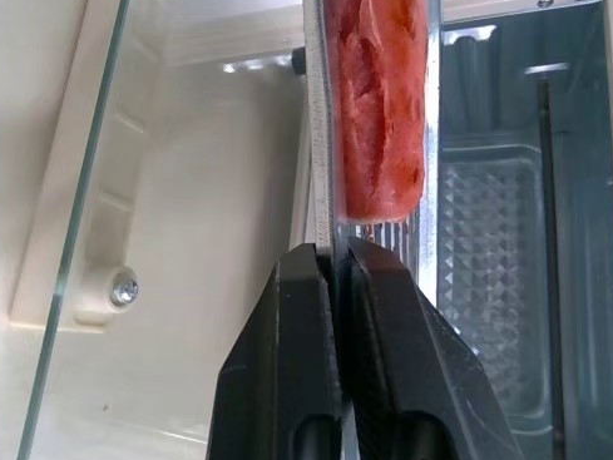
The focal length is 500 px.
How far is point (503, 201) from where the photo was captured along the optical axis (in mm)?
387

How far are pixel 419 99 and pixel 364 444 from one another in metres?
0.057

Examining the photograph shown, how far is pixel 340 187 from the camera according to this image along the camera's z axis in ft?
0.282

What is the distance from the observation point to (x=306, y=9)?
0.087 m

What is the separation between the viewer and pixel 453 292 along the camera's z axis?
0.384 m

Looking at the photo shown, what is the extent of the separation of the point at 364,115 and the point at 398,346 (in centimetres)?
4.1

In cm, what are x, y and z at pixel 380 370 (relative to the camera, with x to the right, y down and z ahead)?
(0.9, 1.7, 6.2)

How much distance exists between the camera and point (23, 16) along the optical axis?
0.173 metres

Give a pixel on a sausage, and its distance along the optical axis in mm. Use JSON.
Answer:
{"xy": [377, 88], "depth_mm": 85}

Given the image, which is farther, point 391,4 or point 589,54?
point 589,54

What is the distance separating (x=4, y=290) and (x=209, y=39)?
7.12 inches

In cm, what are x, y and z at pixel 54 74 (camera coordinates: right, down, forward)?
(-9.6, -5.9, 18.3)

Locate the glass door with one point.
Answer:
[79, 227]

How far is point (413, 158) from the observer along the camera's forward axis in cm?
8.6

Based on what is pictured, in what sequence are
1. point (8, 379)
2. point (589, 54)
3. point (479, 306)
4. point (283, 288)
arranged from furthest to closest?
point (479, 306), point (589, 54), point (8, 379), point (283, 288)

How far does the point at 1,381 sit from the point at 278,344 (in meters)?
0.140

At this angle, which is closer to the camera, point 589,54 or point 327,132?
point 327,132

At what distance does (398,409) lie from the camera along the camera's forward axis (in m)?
0.057

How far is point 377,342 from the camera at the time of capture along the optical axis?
0.213ft
